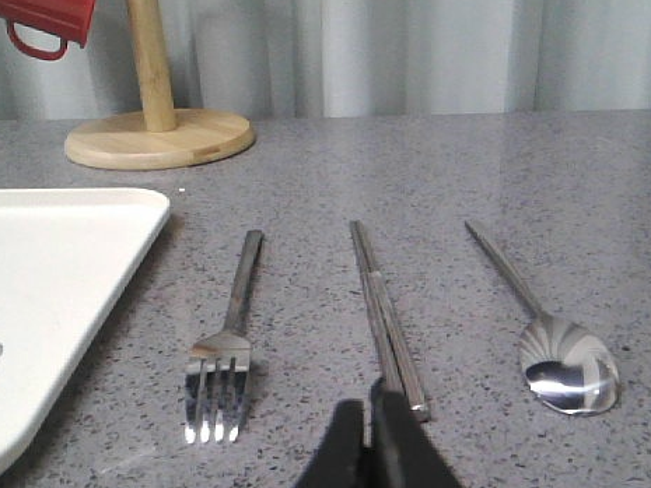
How far into the scene is point (x=507, y=428), counting from the camera? Report lengths in cm. Round it. Just the number. 24
How far from the camera would you say point (x=207, y=55) is? Report lengths in cm. Round it. Just the number. 64
Tell me if point (x=284, y=137) is beyond 100 cm from the camera. Write 1 for yes and 0 for no. 0
